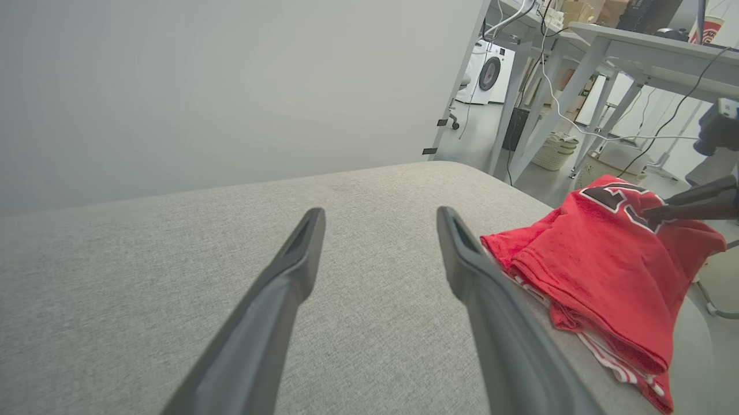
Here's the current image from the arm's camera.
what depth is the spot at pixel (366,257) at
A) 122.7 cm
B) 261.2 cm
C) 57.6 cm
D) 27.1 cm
D
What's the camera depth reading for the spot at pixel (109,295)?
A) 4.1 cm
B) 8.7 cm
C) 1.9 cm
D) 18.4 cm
D
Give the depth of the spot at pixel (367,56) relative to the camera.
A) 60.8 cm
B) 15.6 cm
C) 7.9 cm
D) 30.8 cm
A
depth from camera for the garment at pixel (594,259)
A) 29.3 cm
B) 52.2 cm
A
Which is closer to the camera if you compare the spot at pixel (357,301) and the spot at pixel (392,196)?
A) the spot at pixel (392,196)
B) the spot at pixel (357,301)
B
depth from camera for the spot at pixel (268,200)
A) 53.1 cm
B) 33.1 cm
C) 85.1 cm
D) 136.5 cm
B
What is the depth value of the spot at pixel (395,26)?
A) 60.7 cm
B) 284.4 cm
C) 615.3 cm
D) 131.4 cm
A
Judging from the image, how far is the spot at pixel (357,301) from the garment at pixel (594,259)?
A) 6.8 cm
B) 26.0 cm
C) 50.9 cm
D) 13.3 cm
B
